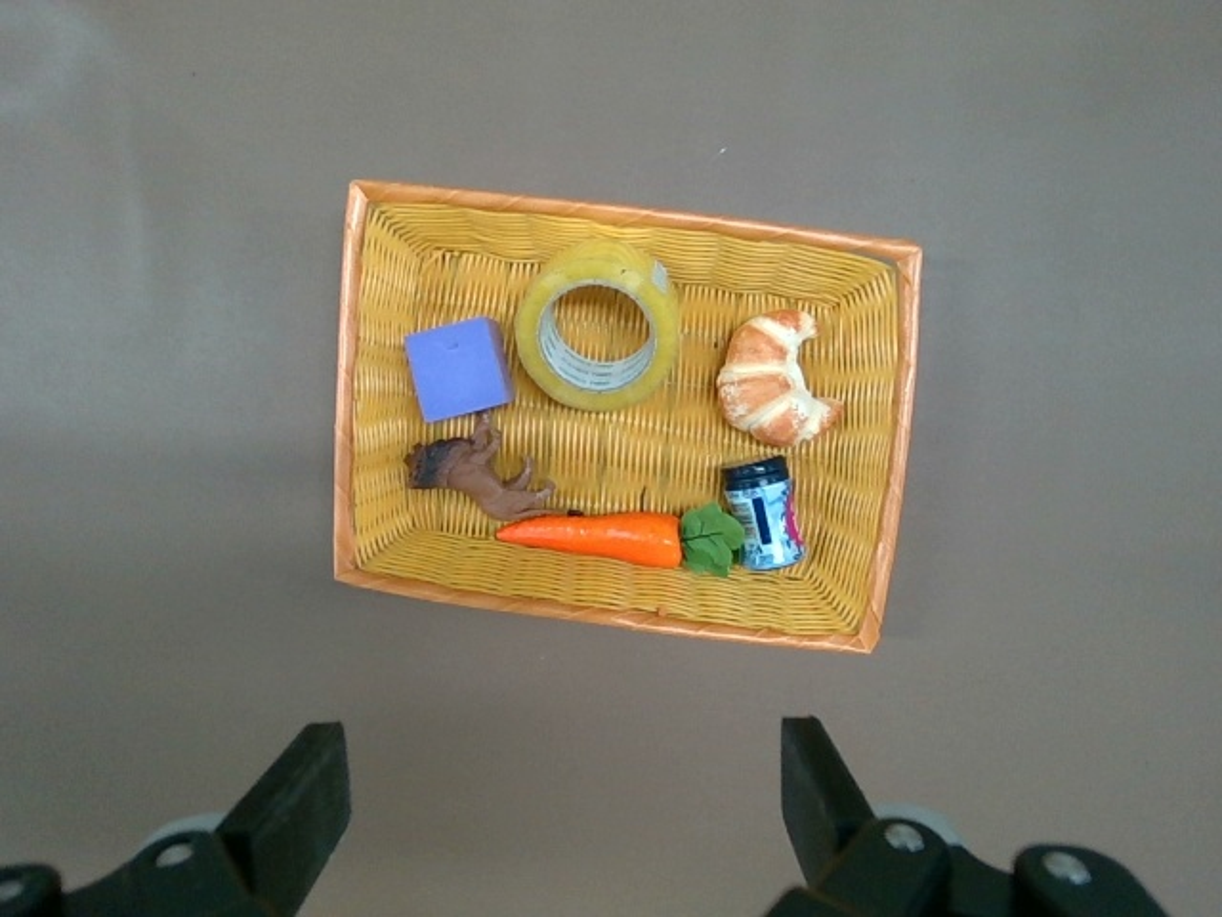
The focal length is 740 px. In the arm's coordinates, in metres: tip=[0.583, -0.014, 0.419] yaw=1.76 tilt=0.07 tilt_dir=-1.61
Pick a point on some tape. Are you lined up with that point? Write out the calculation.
Tape: pixel (583, 383)
Going straight down, the gripper lands at: (632, 484)
Error right in the picture ≈ -0.032 m
Error up in the picture ≈ 0.078 m
Picture right, in the arm's axes = (cos(yaw), sin(yaw)) = (cos(1.76), sin(1.76)) = (-0.188, 0.982)
Picture up, in the arm's axes = (-sin(yaw), cos(yaw)) = (-0.982, -0.188)
Move = error right × picture right + error up × picture up = -0.032 × (-0.188, 0.982) + 0.078 × (-0.982, -0.188) = (-0.071, -0.046) m
Target = tip + move = (0.583, -0.014) + (-0.071, -0.046) = (0.512, -0.060) m
Distance to move = √((-0.071)² + (-0.046)²) = 0.085 m
Lined up (within 0.02 m)? 0.085 ≥ 0.02, so no
